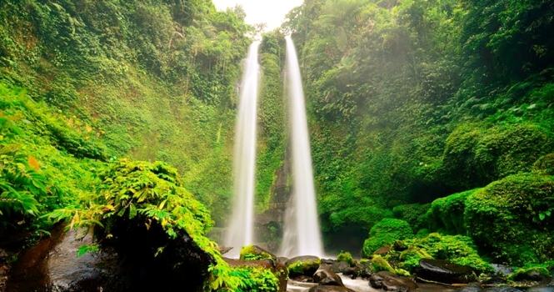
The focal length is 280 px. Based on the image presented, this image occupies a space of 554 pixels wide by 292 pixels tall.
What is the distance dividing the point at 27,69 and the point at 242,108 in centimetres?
1203

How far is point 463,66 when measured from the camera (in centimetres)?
1309

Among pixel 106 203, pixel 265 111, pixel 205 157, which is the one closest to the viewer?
pixel 106 203

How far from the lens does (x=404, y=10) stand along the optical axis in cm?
1557

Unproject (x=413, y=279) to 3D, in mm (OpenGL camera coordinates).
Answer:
(3202, -3134, -6551)

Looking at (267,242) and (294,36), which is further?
(294,36)

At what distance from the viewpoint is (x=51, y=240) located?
2.85 m

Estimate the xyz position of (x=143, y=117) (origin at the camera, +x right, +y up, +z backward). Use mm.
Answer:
(-6885, 1485, -14438)

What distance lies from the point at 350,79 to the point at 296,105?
4.86m

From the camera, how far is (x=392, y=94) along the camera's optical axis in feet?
49.9

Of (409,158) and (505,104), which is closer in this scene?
(505,104)

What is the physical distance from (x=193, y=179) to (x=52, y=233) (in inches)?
491

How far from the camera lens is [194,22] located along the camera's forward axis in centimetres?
2030

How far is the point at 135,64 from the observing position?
15.8 meters

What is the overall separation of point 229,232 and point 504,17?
15.4 meters

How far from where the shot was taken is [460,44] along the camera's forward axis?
13.3m

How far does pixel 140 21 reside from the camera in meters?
16.6

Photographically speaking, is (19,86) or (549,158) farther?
(19,86)

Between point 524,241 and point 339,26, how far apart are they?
58.3 feet

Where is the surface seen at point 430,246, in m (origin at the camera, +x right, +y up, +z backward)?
(4.37, -2.86, -7.97)

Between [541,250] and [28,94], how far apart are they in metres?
16.1

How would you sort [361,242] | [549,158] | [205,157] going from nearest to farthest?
[549,158] → [361,242] → [205,157]

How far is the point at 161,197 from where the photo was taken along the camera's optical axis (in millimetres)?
2447
